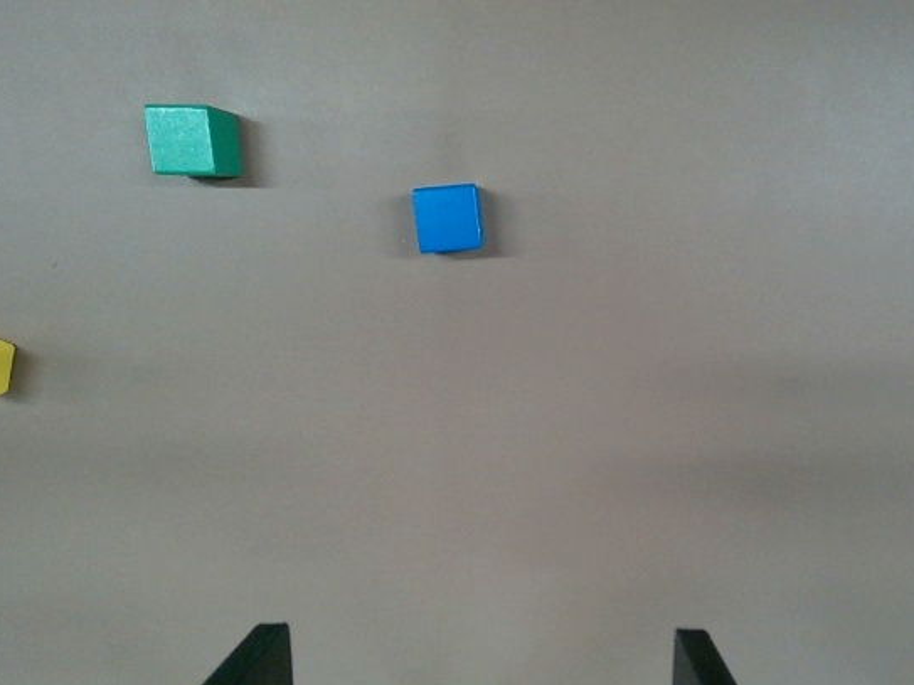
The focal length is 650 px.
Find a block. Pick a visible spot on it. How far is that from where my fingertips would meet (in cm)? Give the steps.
Where the fingertips would meet: at (489, 643), depth ≈ 16.4 cm
Block: at (194, 138), depth ≈ 48.8 cm
Ahead = object depth - fingertip depth = 48.8 - 16.4 = 32.4 cm
Right of the fingertips ≈ -24.5 cm
Down from the fingertips ≈ -26.2 cm
Straight-line distance = √(ahead² + right² + down²) = √(32.4² + (-24.5)² + (-26.2)²) = 48.3 cm
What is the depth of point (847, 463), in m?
0.63
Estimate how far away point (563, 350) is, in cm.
59.1
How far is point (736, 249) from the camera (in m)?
0.57
